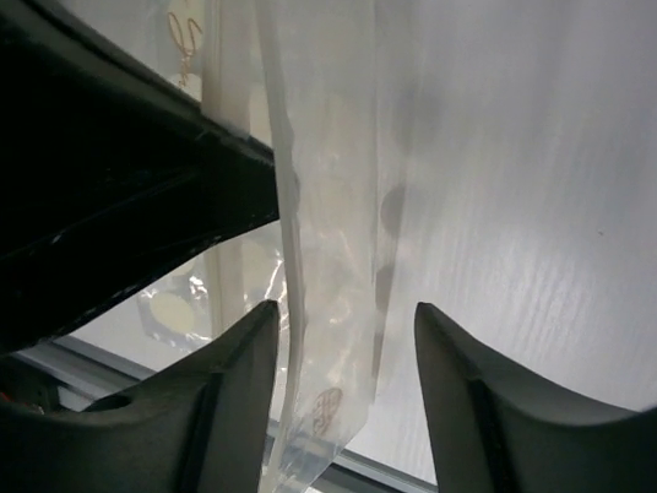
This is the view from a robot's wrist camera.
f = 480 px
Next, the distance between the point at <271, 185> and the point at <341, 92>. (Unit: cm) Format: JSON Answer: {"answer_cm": 12}
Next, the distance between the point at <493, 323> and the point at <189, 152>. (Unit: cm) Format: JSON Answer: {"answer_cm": 17}
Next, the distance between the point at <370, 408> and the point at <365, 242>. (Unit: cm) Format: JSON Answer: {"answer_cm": 10}
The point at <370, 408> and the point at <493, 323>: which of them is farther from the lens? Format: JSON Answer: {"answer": "point at <370, 408>"}
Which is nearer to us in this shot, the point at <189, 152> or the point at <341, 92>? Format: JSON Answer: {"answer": "point at <189, 152>"}
